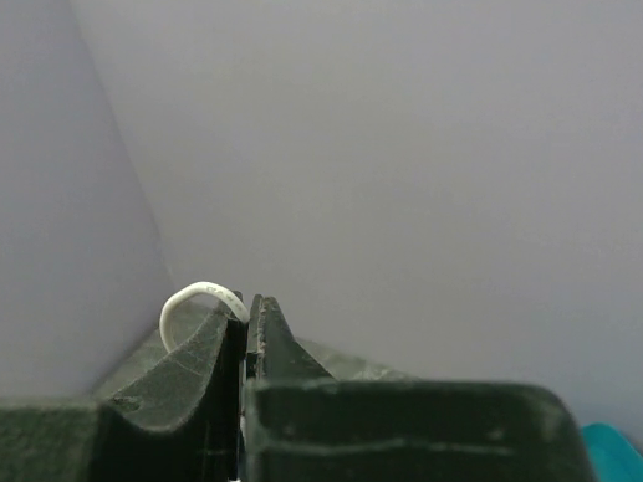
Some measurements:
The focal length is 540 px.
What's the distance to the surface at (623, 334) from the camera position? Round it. 0.66 metres
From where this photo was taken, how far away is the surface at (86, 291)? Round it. 0.89 metres
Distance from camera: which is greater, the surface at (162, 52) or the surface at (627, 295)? the surface at (162, 52)
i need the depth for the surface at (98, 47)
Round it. 0.81 metres
